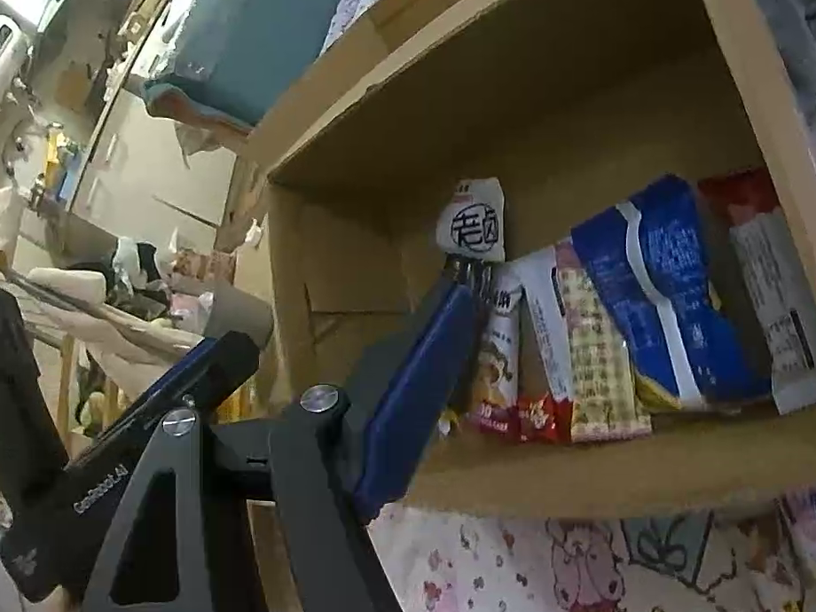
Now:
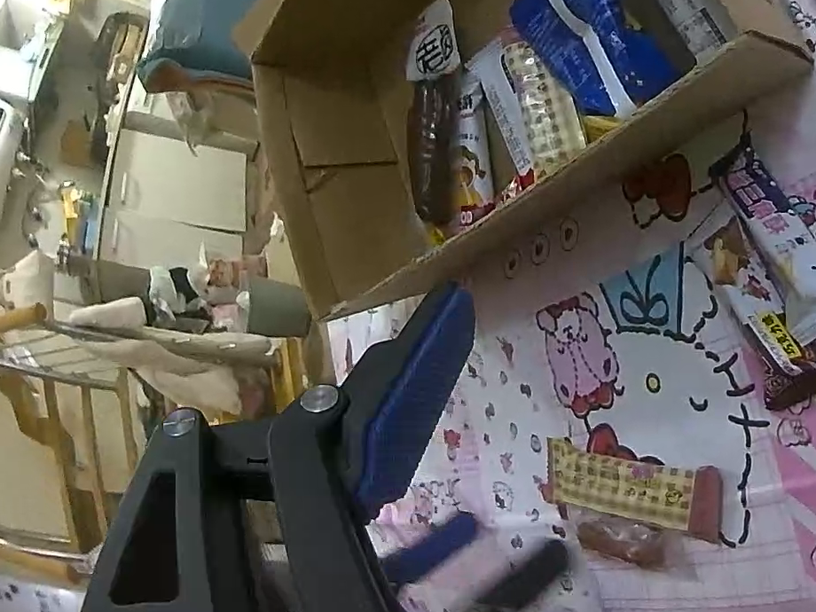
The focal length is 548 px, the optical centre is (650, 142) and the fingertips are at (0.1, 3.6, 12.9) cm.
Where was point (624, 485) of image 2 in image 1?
out of view
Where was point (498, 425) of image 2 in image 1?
[486, 597]
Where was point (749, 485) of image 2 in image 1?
out of view
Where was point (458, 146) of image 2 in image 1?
[487, 341]
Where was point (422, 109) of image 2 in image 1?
[450, 283]
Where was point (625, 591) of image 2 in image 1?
out of view
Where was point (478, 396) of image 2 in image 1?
[468, 566]
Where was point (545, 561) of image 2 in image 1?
out of view
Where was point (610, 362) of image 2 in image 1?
[617, 584]
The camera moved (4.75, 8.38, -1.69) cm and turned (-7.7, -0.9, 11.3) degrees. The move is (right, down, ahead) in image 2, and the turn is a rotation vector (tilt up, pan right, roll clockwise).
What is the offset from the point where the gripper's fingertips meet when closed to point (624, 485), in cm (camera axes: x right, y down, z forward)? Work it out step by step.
In image 1: out of view, so can't triangulate
Estimated depth ≈ 21.1 cm
Right of the camera ≈ -1.2 cm
Down from the camera ≈ 15.5 cm
From the fingertips = (right, down, depth) - fingertips = (-1.2, 15.5, 21.1) - (0.1, 3.6, 12.9) = (-1.3, 11.9, 8.2) cm
Between the fingers? no
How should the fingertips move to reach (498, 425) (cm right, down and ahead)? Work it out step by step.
In image 1: (486, 597)
Lens distortion: large, but it mostly cancels out here
Without the rotation = (486, 597) rotated by (7.7, 0.9, -11.3) degrees = (587, 503)
Shift in x = 587 - 498 = 89 px
Pixels from centre = 587 - 650 = -63 px
Depth = (focal length × move right - pixels from centre × move ahead) / shift = (548 × 4.75 - (-63) × (-1.69)) / 89 = (2603 - 106.47) / 89 = 2496.53 / 89 = 28.1 cm
Right of the camera ≈ -8.8 cm
Down from the camera ≈ 16.6 cm
From the fingertips = (right, down, depth) - fingertips = (-8.8, 16.6, 28.1) - (0.1, 3.6, 12.9) = (-8.9, 13.0, 15.2) cm
Between the fingers? no
